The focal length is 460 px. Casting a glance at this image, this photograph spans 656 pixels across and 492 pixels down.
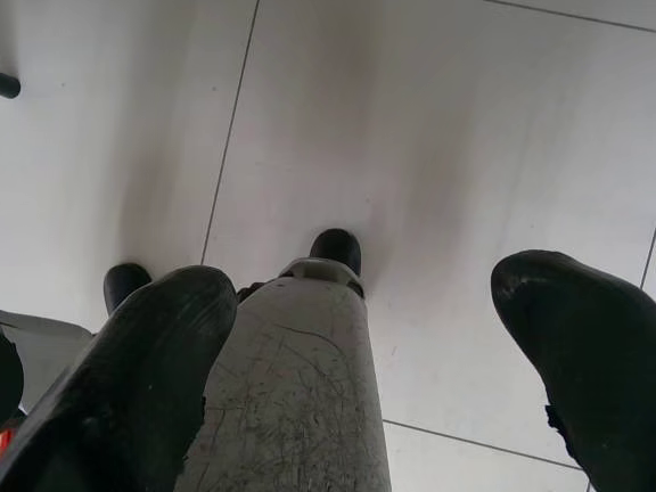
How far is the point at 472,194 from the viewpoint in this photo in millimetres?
569

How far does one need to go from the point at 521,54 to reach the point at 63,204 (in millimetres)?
622

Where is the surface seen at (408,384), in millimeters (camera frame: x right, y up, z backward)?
(101, -173, -590)

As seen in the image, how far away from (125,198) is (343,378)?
0.56 meters

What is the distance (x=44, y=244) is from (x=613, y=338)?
69.4 centimetres

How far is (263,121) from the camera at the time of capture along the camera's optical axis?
1.936ft

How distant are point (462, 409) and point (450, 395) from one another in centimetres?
2.3

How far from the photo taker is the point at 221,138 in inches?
23.44

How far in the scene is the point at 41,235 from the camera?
61.9cm

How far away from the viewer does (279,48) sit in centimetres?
58.3

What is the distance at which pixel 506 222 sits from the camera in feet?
1.86

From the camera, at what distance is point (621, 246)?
1.831 ft

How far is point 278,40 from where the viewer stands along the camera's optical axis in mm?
583

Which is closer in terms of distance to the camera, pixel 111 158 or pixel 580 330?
pixel 580 330

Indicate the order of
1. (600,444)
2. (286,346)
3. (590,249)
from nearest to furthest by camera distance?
1. (600,444)
2. (286,346)
3. (590,249)

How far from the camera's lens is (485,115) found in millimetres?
565

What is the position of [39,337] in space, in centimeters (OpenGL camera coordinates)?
(-24.0, -7.6, -38.5)

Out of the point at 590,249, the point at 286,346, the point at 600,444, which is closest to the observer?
the point at 600,444

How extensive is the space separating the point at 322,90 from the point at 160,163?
0.23 metres

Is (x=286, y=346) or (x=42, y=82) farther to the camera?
(x=42, y=82)

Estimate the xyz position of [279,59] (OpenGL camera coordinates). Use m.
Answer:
(-0.063, 0.239, -0.584)

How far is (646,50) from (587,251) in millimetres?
253

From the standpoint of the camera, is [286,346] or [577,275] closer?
[577,275]
